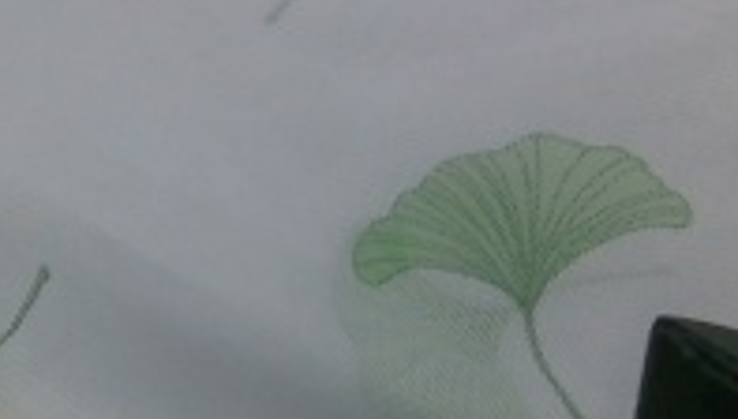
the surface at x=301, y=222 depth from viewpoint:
6.0 inches
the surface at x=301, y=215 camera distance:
6.1 inches
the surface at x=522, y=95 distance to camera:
6.7 inches
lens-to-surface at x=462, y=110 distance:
6.6 inches
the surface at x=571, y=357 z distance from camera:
5.4 inches
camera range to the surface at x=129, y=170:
6.3 inches
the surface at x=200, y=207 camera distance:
6.1 inches
